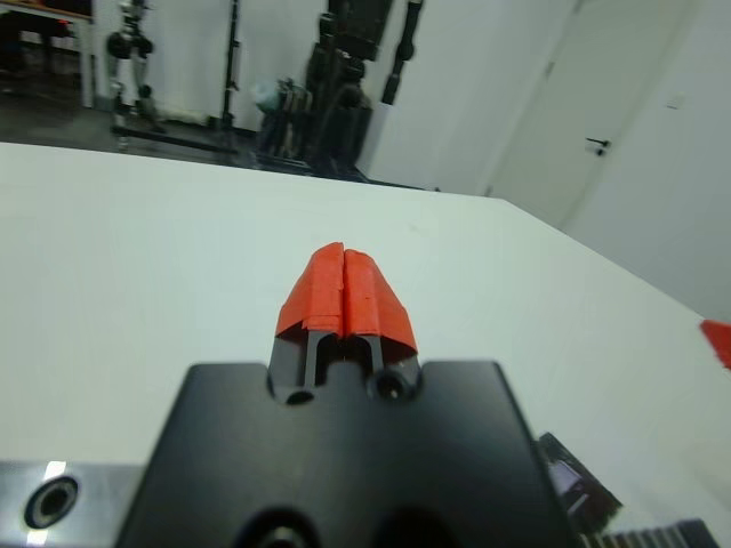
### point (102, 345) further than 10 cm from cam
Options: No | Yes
Yes

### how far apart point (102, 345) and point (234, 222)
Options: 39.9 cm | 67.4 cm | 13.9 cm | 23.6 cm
23.6 cm

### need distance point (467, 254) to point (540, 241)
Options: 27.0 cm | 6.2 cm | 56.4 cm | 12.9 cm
27.0 cm

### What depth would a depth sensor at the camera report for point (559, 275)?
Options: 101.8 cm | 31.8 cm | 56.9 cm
56.9 cm

